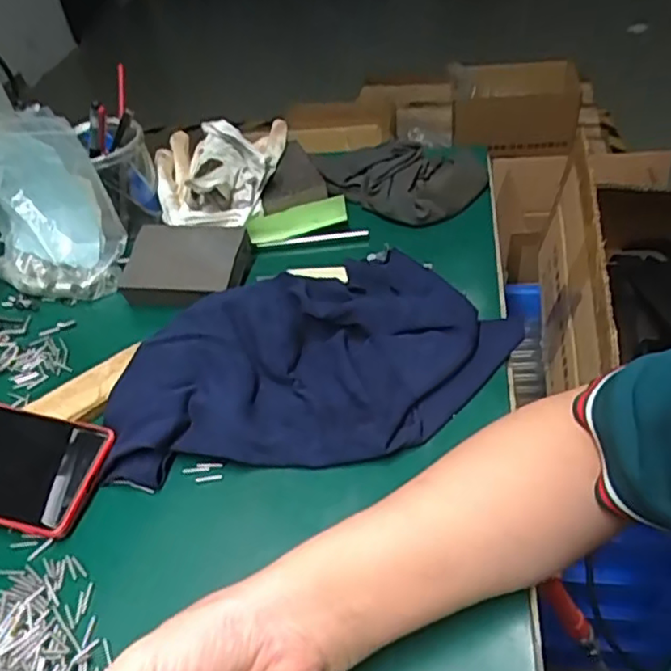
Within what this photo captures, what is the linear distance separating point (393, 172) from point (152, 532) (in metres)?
0.395

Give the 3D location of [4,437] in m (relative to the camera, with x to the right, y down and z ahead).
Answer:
(-0.221, 0.068, 0.427)

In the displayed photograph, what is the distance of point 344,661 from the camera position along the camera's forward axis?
0.288 m

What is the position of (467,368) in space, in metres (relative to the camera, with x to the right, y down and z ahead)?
(0.093, 0.023, 0.446)

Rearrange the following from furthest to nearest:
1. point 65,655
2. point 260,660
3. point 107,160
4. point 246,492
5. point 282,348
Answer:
1. point 107,160
2. point 282,348
3. point 246,492
4. point 65,655
5. point 260,660

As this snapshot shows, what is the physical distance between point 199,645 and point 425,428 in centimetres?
20.7

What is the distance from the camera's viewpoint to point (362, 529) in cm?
30.8

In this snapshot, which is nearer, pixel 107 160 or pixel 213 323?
pixel 213 323

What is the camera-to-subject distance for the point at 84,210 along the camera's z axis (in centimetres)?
57.0

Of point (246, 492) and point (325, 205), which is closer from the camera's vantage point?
point (246, 492)

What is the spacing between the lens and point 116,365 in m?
0.480

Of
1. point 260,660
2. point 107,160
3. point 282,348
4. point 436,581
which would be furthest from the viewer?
point 107,160

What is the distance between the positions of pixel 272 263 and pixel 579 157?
35.4 centimetres

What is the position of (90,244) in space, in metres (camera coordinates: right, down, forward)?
(-0.220, -0.081, 0.571)

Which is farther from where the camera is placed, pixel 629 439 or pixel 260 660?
pixel 629 439

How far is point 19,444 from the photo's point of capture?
422 mm

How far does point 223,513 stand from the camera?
0.398m

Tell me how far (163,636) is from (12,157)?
17.78 inches

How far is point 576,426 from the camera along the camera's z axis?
33.7 cm

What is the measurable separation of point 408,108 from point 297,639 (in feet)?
6.988

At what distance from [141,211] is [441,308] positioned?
0.327 meters

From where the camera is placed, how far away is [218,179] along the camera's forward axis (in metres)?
0.565

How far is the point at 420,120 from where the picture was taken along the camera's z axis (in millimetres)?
2298
